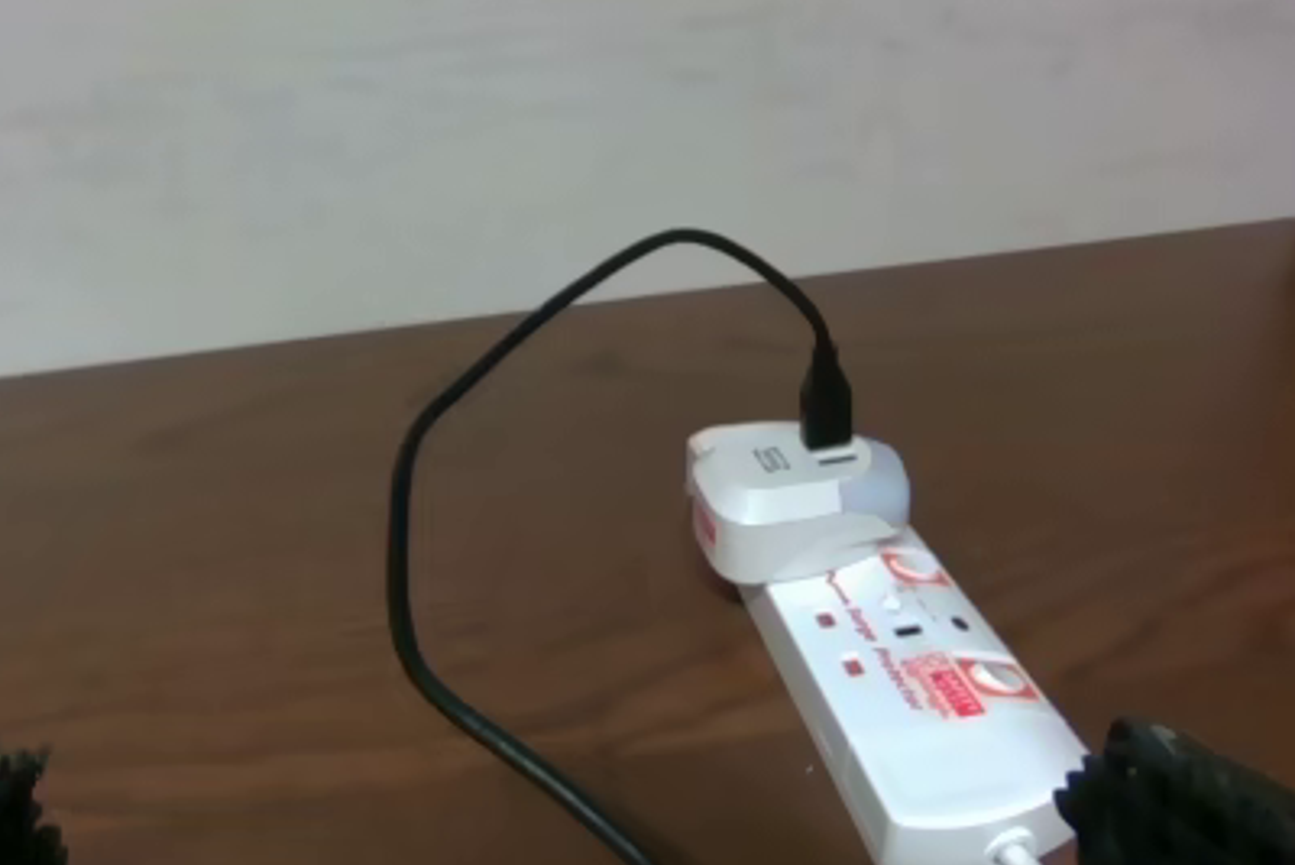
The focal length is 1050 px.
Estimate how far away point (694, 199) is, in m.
0.60
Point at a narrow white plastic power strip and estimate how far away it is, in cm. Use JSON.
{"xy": [946, 743], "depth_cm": 28.6}
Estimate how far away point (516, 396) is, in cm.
53.5
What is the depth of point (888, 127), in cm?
59.9
